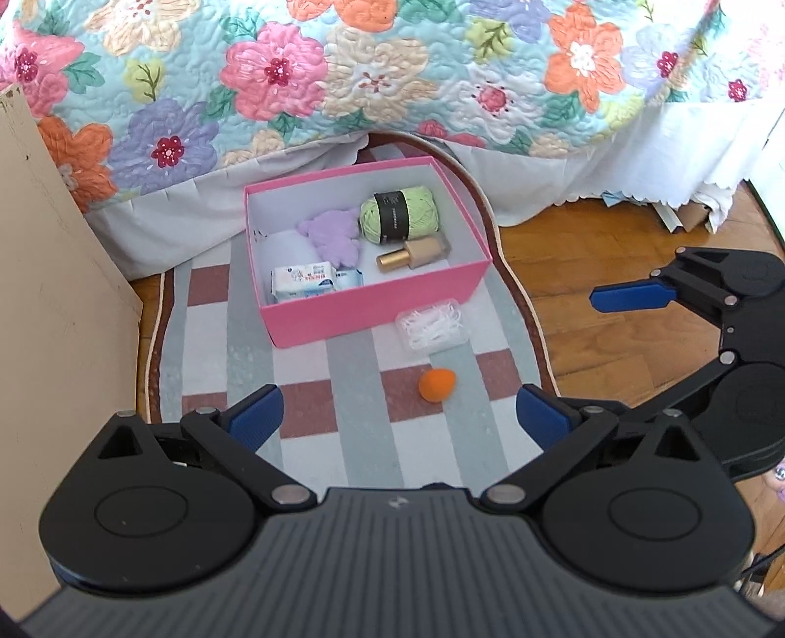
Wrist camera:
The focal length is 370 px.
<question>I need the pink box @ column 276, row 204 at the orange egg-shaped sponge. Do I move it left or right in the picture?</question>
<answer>right</answer>
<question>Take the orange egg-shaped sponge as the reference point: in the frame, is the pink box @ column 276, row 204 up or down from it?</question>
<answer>up</answer>
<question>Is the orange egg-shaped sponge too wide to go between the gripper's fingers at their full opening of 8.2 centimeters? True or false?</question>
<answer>false</answer>
